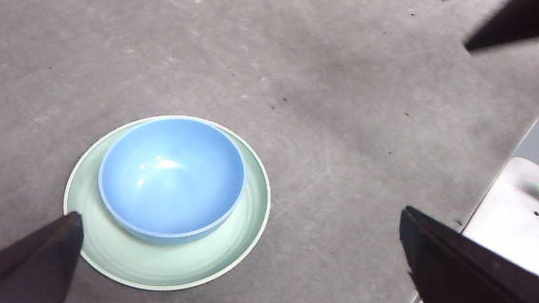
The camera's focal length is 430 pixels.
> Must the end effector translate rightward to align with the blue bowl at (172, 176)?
No.
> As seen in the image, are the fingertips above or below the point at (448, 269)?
Above.
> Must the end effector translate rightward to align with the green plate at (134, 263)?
No.
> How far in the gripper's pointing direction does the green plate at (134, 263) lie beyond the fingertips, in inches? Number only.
8.4
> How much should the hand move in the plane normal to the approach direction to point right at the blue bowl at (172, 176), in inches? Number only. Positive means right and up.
-3.0, -5.8
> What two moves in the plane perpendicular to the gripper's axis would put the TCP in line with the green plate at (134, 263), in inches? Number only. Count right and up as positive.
-3.9, -7.4
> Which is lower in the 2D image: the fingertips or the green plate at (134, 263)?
The green plate at (134, 263).
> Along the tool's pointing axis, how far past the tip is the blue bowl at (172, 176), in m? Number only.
0.303
